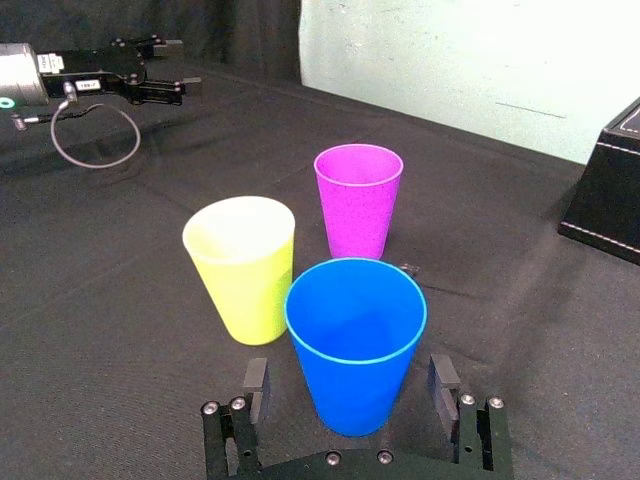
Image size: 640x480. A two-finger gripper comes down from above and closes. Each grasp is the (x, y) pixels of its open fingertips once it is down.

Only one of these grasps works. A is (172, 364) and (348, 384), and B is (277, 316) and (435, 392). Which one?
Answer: B

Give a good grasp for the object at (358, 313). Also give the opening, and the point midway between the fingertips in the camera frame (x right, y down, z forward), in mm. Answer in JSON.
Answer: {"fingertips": [[267, 340], [440, 349]], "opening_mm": 84, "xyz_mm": [14, 48, 193]}

